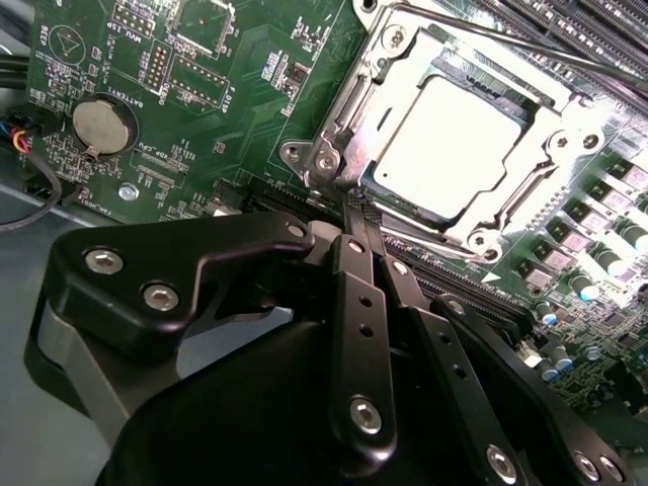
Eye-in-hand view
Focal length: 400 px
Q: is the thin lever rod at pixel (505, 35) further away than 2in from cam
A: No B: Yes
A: B
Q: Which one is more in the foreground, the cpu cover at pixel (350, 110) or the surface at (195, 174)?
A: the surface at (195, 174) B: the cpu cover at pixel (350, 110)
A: B
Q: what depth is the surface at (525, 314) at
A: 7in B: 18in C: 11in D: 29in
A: A
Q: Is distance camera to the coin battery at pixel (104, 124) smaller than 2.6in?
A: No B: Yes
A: A
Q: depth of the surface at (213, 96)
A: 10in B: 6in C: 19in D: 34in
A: B
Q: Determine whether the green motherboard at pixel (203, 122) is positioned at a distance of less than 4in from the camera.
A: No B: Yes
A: A
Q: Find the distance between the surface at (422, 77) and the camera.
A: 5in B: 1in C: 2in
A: A
